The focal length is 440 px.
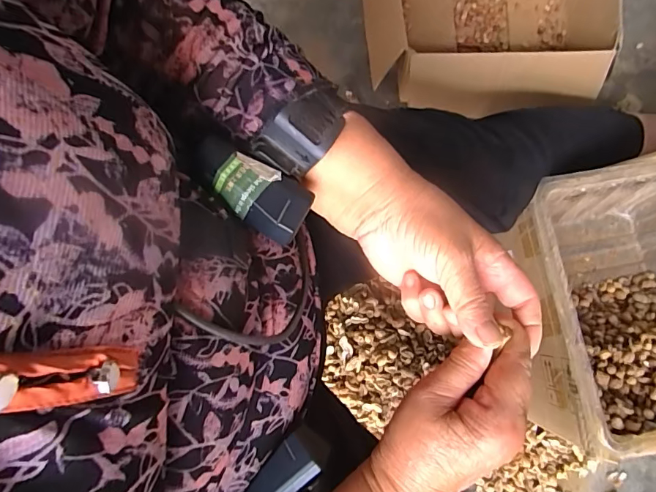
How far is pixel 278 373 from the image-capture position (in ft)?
0.916

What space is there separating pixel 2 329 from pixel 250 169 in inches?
5.92

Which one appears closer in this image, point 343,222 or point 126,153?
point 126,153

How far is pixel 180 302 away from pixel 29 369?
0.292 feet

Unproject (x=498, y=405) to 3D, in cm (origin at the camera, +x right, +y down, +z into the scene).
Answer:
(9.8, 9.2, 23.7)

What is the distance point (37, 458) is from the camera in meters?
0.136

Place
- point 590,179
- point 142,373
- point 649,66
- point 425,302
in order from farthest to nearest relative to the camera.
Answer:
point 649,66
point 590,179
point 425,302
point 142,373

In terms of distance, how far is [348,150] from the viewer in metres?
0.269

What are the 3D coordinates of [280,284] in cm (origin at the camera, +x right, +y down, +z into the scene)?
(-3.0, 2.6, 29.1)

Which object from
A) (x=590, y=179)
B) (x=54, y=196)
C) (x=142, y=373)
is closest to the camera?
(x=54, y=196)

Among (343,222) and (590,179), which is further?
(590,179)

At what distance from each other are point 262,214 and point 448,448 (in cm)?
17.1

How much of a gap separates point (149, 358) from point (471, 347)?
0.595 ft

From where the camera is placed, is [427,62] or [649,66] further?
[649,66]

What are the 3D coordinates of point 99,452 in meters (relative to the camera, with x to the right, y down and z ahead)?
(-0.076, 0.070, 0.150)

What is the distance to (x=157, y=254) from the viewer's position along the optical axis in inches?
7.11

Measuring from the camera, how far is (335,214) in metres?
0.291

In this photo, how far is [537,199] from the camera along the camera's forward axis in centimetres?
50.4

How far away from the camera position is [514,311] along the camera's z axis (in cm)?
28.4

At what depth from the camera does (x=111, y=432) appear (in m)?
0.155

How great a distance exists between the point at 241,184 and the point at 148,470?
14.8 cm

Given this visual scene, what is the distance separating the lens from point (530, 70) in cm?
71.2
